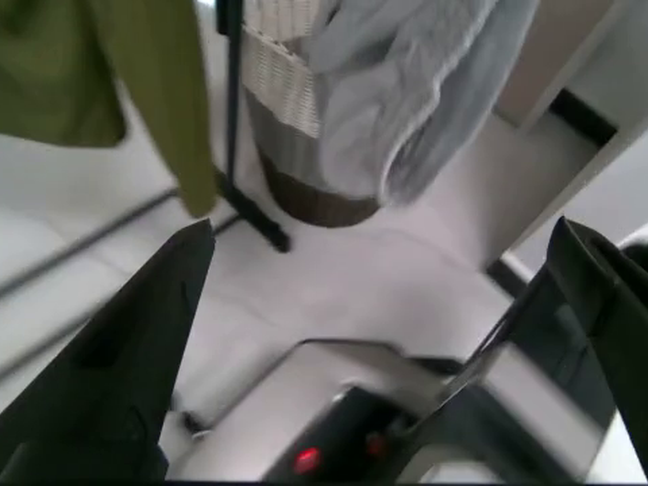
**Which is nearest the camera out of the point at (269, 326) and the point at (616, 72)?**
point at (269, 326)

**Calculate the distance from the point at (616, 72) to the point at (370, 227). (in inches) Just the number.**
37.8

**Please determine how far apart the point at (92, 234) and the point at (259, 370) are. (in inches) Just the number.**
18.2

